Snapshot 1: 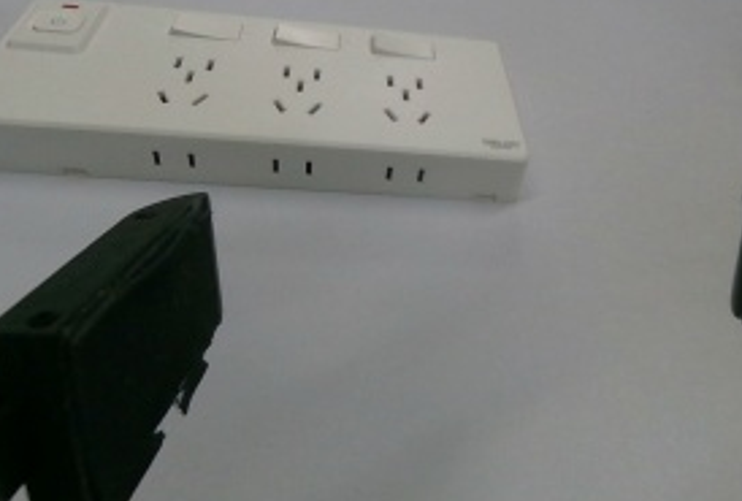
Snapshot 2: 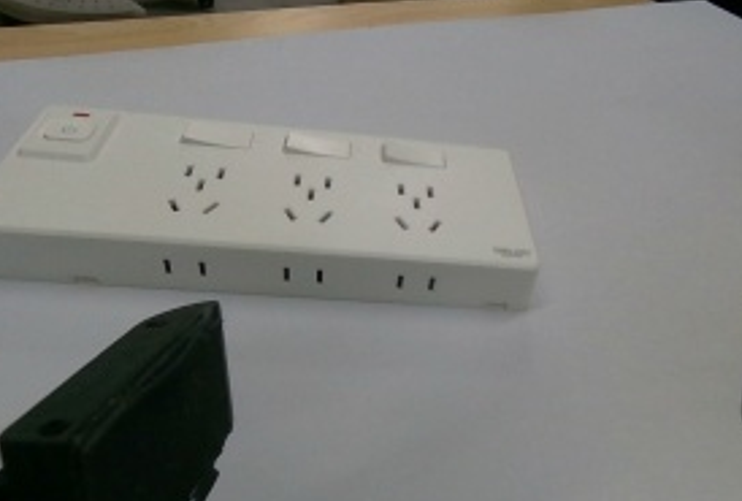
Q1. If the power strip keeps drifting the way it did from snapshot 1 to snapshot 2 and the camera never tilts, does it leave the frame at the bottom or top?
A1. bottom

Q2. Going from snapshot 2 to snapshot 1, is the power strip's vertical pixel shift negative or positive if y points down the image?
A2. negative

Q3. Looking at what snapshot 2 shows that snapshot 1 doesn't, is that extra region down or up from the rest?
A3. up

